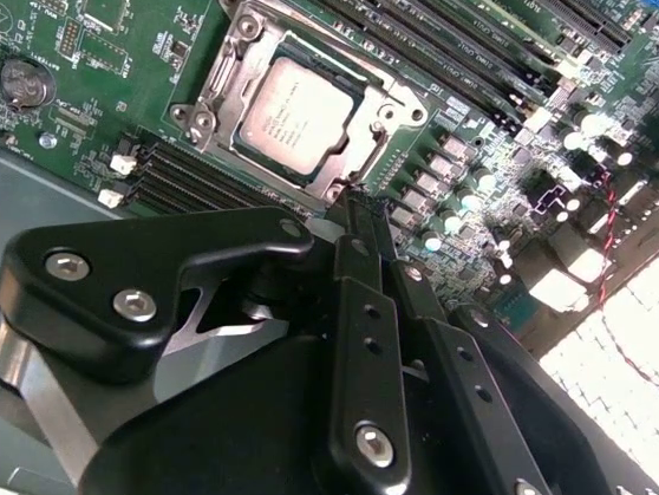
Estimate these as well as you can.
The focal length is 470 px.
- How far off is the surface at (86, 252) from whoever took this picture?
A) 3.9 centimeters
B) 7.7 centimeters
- B
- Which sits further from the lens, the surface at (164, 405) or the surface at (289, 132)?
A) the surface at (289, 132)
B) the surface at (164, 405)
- A
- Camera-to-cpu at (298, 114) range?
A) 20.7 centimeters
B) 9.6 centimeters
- A
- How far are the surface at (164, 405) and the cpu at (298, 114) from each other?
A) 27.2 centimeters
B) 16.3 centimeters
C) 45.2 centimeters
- B
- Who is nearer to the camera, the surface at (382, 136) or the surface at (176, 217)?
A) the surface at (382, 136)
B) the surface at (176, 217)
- B
